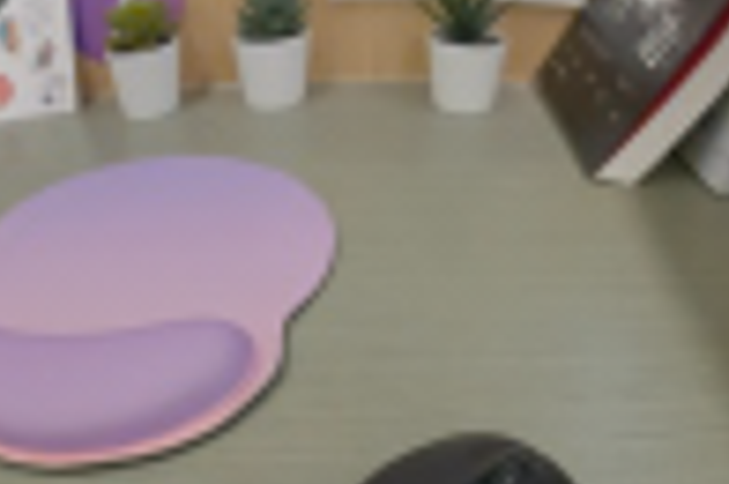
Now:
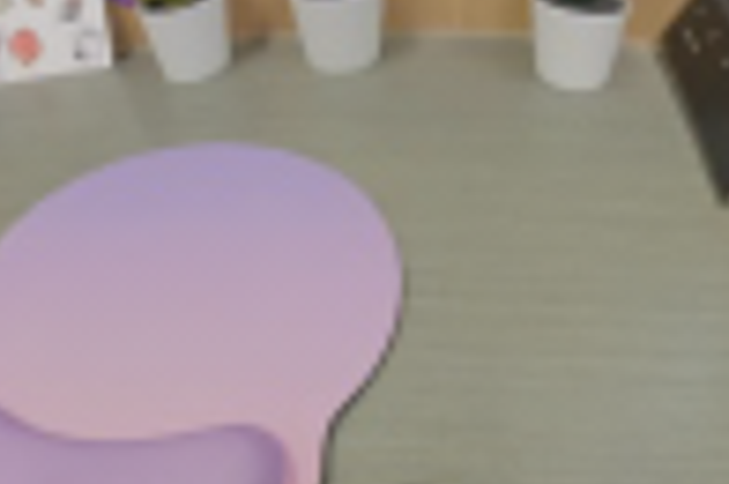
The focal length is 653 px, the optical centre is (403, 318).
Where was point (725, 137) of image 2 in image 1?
[589, 134]
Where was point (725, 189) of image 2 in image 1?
[590, 169]
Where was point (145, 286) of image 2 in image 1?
[123, 248]
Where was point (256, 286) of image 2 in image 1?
[217, 242]
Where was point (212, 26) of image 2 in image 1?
[167, 71]
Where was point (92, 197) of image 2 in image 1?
[71, 195]
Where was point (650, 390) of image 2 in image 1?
[539, 294]
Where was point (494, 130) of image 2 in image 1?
[401, 141]
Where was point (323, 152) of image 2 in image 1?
[263, 161]
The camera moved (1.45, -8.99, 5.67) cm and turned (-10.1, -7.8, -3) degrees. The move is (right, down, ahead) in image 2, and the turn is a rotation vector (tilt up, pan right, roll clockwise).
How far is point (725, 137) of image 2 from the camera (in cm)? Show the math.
Same point in image 1: (589, 134)
Lens distortion: too large to triangulate
Estimated depth ≈ 31.8 cm
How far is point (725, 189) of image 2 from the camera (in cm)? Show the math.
Same point in image 1: (590, 169)
Lens distortion: too large to triangulate
Estimated depth ≈ 30.9 cm
